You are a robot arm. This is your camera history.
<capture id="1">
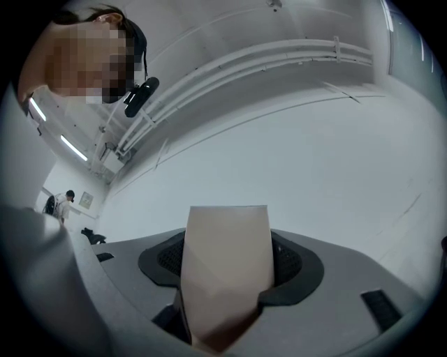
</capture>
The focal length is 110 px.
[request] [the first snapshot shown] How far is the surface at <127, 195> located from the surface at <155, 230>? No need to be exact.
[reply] Around 1237mm.
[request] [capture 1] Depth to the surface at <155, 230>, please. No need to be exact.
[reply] The surface at <155, 230> sits about 685mm away.
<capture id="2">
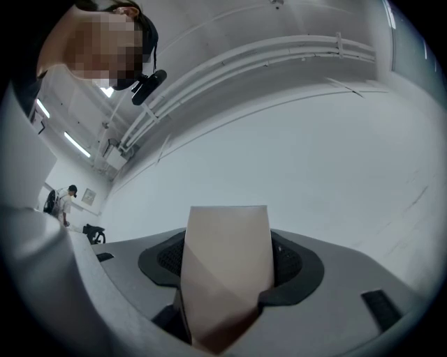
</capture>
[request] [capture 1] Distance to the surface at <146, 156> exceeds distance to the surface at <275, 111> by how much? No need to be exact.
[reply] Approximately 1162mm.
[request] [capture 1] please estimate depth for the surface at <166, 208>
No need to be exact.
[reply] About 753mm.
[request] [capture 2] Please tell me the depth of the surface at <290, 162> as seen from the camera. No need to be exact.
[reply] Roughly 463mm from the viewpoint.
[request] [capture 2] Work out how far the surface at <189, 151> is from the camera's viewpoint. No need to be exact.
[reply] The depth is 963mm.
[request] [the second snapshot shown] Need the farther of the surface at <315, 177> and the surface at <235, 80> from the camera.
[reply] The surface at <235, 80>, I'd say.
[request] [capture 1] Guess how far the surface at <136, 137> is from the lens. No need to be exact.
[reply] 1497mm, roughly.
